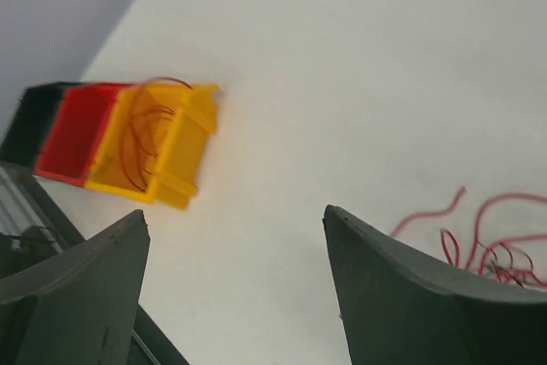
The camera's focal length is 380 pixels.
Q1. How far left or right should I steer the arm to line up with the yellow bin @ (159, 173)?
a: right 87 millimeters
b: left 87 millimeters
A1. b

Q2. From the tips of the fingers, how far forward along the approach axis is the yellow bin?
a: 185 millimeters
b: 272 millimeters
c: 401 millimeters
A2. a

